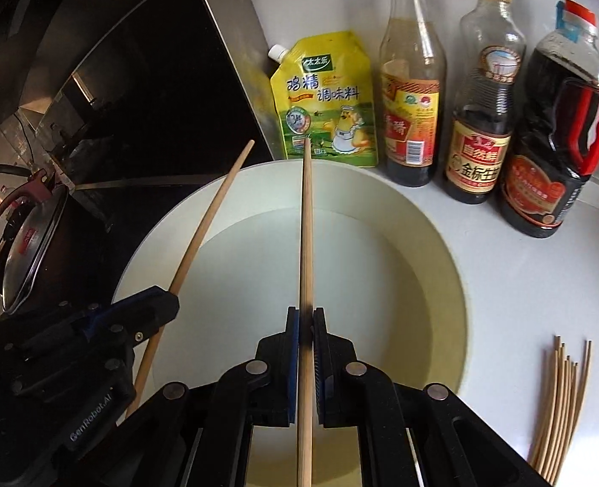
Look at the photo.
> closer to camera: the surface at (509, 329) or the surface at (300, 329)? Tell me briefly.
Closer: the surface at (300, 329)
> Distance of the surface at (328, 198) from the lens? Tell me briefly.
Roughly 9.8 inches from the viewpoint.
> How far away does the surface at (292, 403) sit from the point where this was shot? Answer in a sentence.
It's 2.7 inches away.
